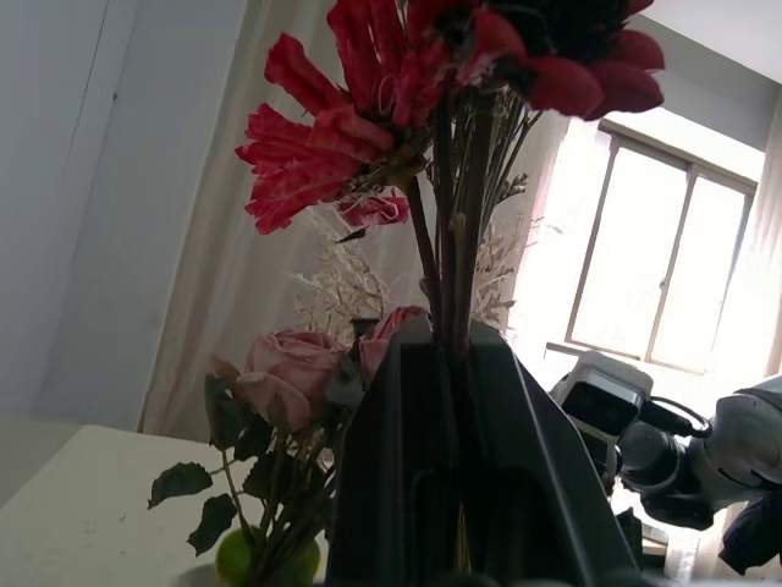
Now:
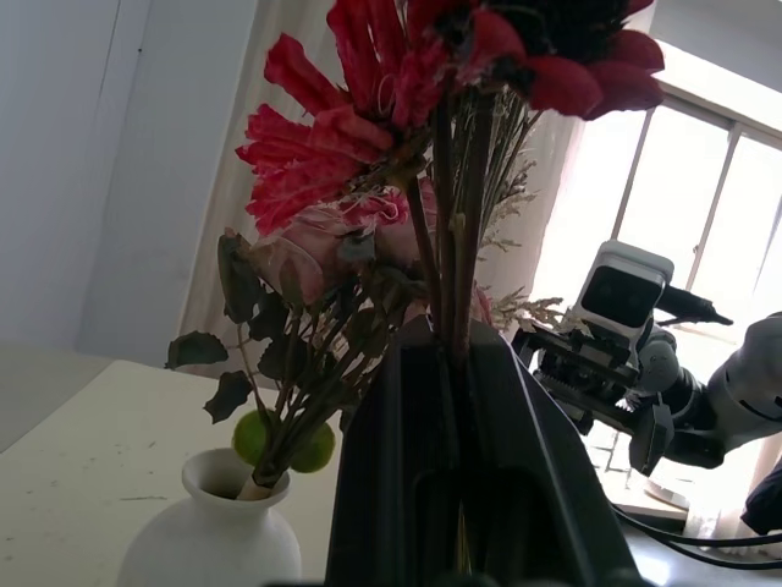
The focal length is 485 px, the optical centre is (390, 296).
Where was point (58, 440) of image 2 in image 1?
[20, 526]
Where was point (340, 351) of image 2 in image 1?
[326, 472]
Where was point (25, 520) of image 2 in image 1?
out of view
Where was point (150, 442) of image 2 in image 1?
[121, 520]
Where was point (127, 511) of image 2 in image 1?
out of view
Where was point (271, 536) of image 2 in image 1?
out of view
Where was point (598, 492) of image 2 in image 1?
on the gripper
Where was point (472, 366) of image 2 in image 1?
on the gripper
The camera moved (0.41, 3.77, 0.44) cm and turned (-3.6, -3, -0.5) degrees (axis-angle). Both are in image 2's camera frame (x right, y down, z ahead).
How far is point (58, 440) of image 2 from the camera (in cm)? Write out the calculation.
Same point in image 1: (20, 526)
Lens distortion: small
With the camera's turn undone = (20, 526) rotated by (3.6, 3, 0.5) degrees = (66, 479)
Disparity in y = 479 - 440 = 39 px
Pixels from centre = 479 - 296 = 183 px
Depth = (focal length * move down - pixels from centre * move ahead) / disparity = (485 * 3.77 - 183 * 0.44) / 39 = (1828.45 - 80.52) / 39 = 1747.93 / 39 = 44.8 cm
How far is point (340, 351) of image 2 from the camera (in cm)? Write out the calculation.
Same point in image 1: (326, 472)
Lens distortion: small
With the camera's turn undone = (326, 472) rotated by (3.6, 3, 0.5) degrees = (351, 437)
Disparity in y = 437 - 351 = 86 px
Pixels from centre = 437 - 296 = 141 px
Depth = (focal length * move down - pixels from centre * move ahead) / disparity = (485 * 3.77 - 141 * 0.44) / 86 = (1828.45 - 62.04) / 86 = 1766.41 / 86 = 20.5 cm
